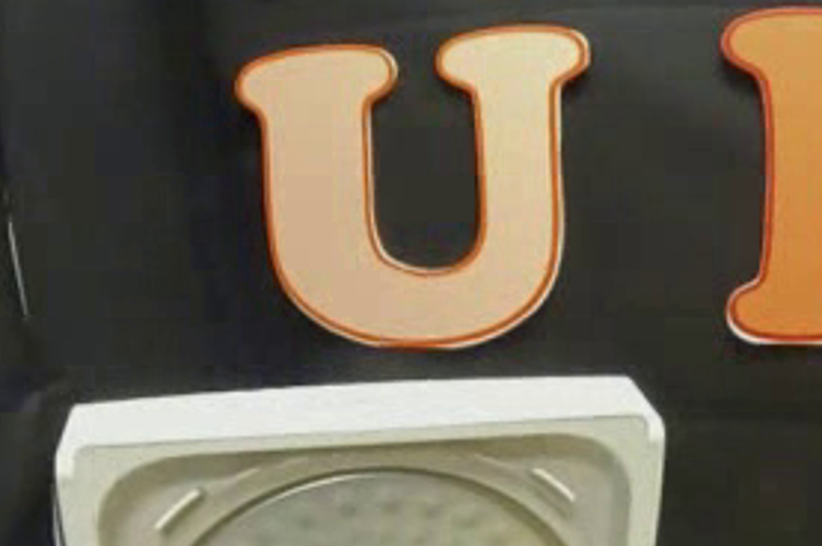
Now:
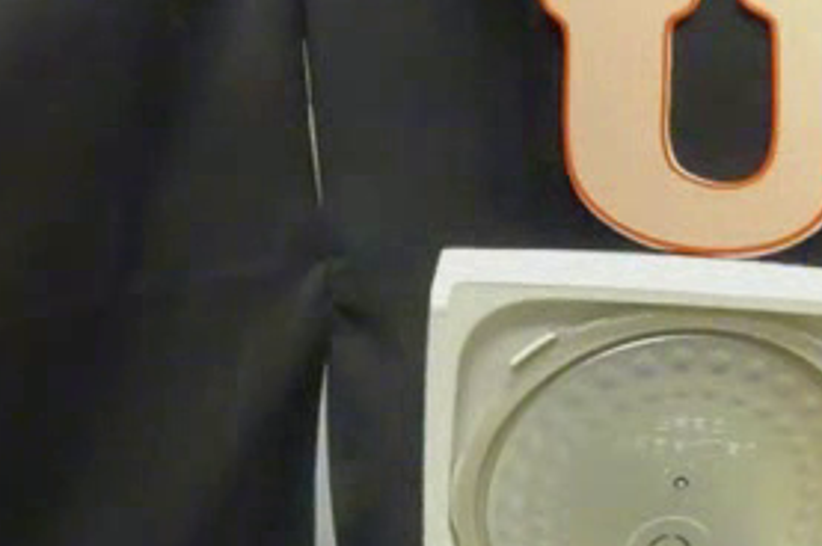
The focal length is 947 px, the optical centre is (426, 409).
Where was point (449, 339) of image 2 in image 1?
[83, 509]
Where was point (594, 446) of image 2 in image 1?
out of view
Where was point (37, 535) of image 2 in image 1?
out of view
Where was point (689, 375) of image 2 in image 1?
[358, 517]
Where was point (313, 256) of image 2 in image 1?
[28, 384]
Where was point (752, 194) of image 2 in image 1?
[464, 278]
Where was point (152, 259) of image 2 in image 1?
out of view
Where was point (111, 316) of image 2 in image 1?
out of view
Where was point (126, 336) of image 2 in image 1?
out of view
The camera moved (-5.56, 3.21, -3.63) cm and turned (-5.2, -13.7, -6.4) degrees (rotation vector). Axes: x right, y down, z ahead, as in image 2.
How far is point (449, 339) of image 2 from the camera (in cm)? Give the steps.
Same point in image 1: (83, 509)
Lens distortion: too large to triangulate
Depth ≈ 39.3 cm
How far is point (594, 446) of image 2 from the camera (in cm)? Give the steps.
Same point in image 1: out of view, so can't triangulate
Depth ≈ 41.5 cm
